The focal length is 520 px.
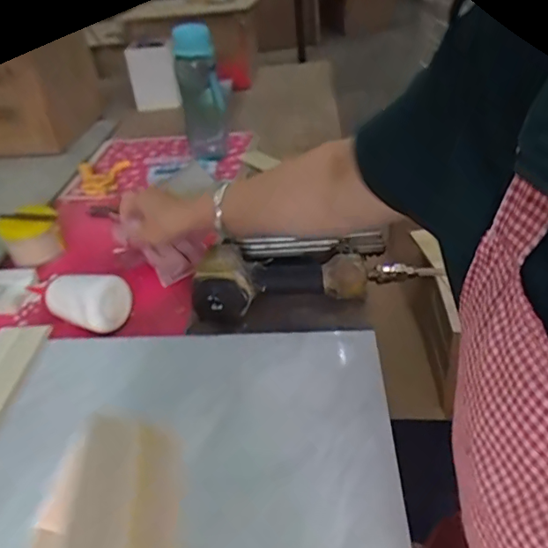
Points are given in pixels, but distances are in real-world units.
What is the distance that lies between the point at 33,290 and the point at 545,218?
0.623 metres

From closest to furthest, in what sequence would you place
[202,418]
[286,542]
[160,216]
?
[286,542], [202,418], [160,216]

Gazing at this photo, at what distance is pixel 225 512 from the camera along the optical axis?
0.390m

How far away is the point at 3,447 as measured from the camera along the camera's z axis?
46.6 centimetres

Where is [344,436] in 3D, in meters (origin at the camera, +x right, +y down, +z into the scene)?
(0.060, 0.140, 0.448)

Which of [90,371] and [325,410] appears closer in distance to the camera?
[325,410]

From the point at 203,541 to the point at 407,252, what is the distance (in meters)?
0.788

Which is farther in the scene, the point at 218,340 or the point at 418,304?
the point at 418,304

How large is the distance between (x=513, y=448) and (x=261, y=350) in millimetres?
360

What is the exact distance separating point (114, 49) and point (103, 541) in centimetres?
188.7

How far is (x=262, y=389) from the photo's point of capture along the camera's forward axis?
1.645ft

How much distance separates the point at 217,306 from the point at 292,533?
25.8 centimetres

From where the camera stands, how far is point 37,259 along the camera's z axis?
74.1 cm

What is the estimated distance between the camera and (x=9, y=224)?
2.307 ft

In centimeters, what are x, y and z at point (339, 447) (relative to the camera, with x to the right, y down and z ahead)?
(5.6, 14.6, 43.9)

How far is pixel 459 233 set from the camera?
309 mm

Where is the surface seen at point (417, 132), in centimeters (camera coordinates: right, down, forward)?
(9.2, -9.1, 33.5)

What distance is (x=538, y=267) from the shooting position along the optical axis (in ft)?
0.730

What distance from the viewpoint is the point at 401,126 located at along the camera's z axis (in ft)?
1.148

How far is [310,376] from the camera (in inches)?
20.17

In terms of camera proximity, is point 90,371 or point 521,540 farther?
point 90,371

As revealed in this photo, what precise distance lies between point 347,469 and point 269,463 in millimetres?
65

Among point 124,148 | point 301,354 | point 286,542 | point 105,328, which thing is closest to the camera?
point 286,542
